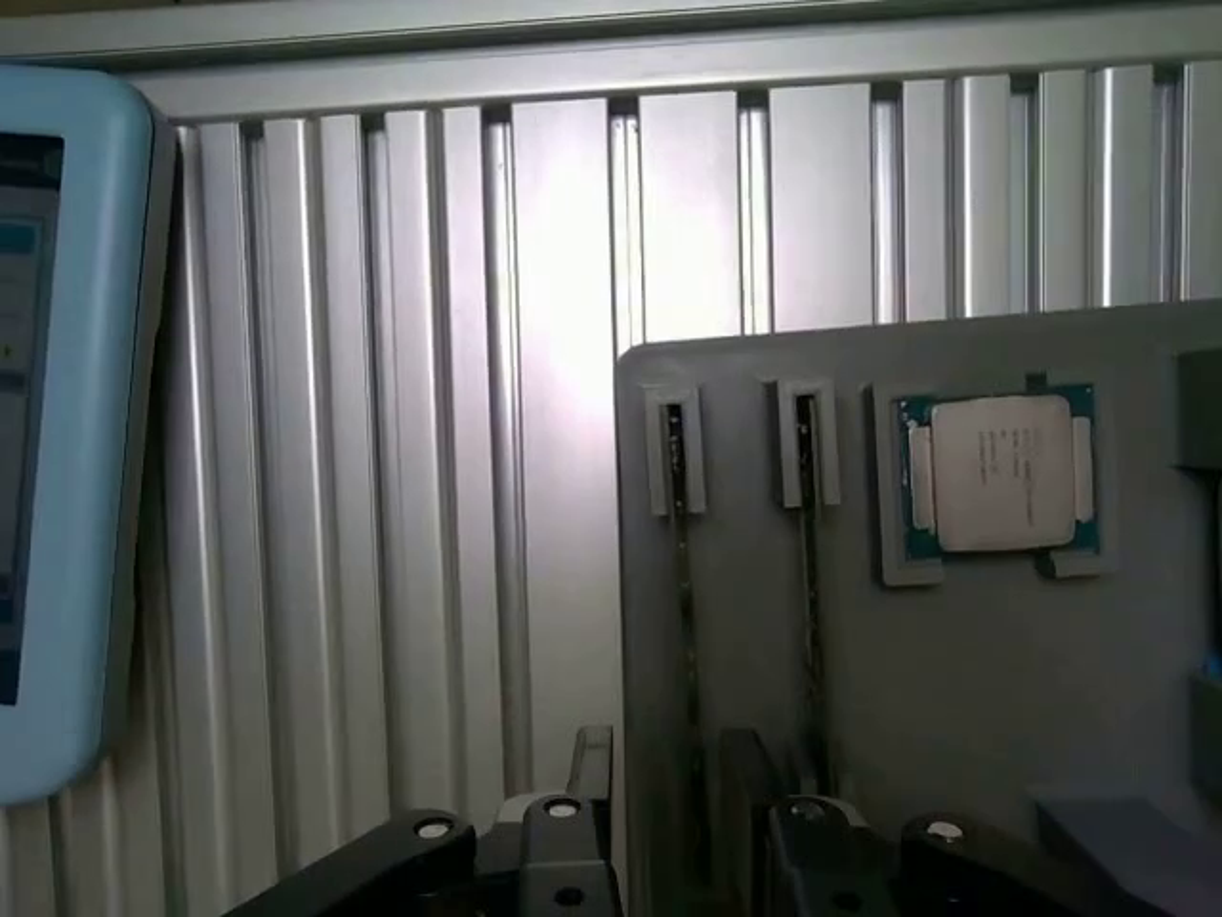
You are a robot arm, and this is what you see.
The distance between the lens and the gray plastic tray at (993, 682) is 223 millimeters.
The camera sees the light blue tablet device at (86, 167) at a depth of 210 millimeters.
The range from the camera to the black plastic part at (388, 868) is 89 millimeters.
